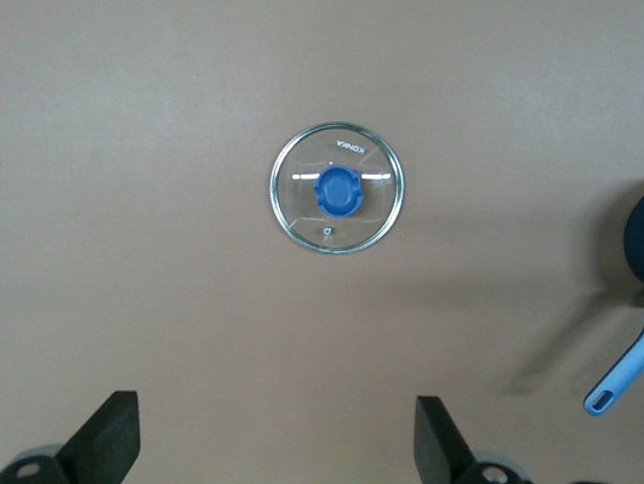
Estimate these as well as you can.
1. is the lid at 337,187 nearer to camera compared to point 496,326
Yep.
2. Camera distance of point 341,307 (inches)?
25.5 inches.
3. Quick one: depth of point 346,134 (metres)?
0.607 metres.
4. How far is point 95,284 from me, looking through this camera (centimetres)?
63.6 centimetres.
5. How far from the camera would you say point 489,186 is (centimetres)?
62.2 centimetres.
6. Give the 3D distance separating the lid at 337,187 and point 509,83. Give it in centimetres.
26.0 centimetres.
